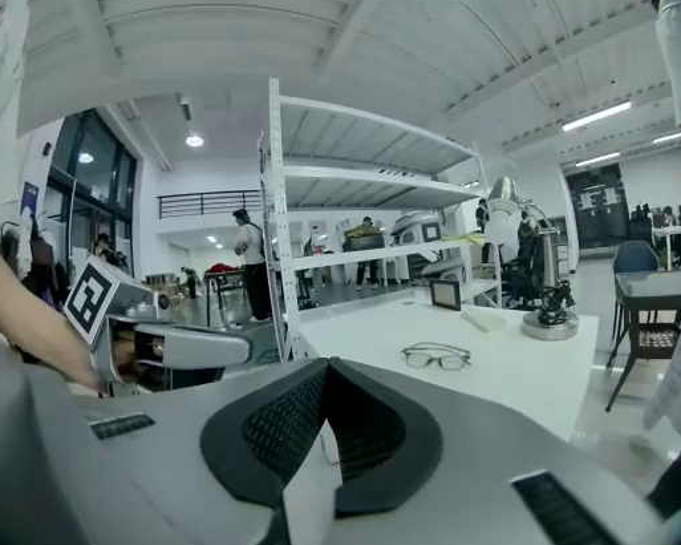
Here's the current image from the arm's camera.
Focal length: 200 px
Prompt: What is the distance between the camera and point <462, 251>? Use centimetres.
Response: 208.4 centimetres

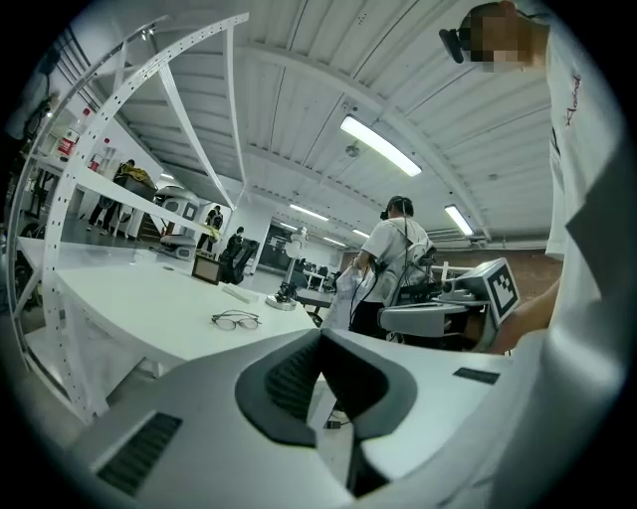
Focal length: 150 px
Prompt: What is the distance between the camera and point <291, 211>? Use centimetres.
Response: 451.1 centimetres

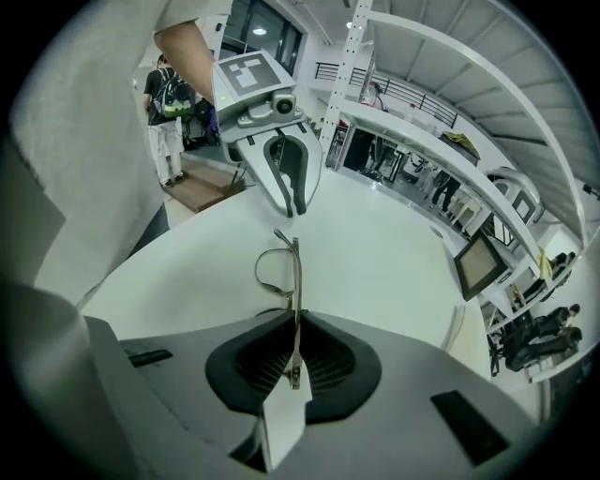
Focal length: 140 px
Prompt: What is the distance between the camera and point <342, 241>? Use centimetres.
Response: 22.1 centimetres

